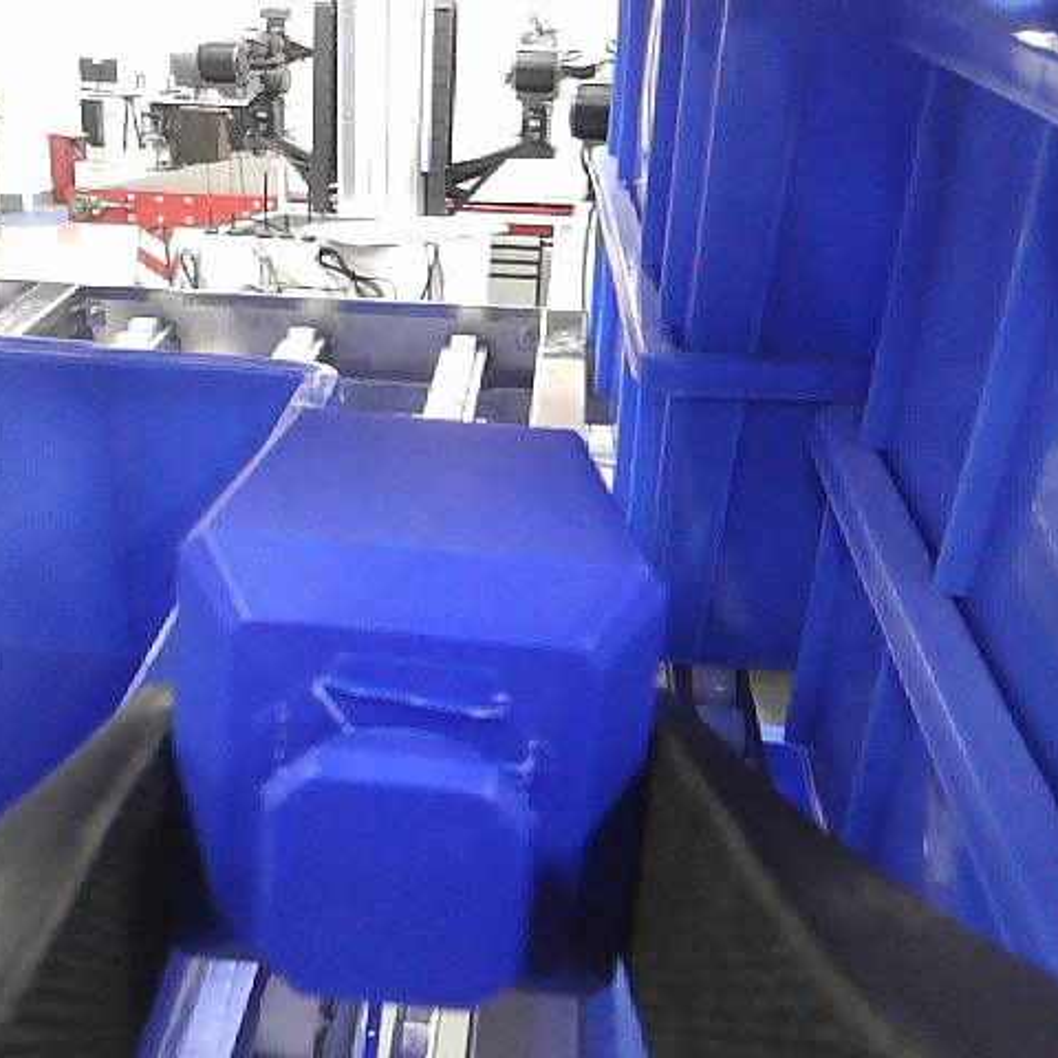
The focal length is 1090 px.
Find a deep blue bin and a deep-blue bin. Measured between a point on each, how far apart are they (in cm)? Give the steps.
Deep blue bin: pixel (422, 607), depth ≈ 9.2 cm
Deep-blue bin: pixel (902, 666), depth ≈ 32.1 cm
Gap across the image ≈ 14.8 cm
Depth gap = 32.1 − 9.2 = 22.9 cm
Total distance = √(gap across the image² + depth gap²) = √(14.8² + 22.9²) = 27.3 cm
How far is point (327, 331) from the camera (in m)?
0.974
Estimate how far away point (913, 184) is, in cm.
37.4
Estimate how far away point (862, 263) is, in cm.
43.9
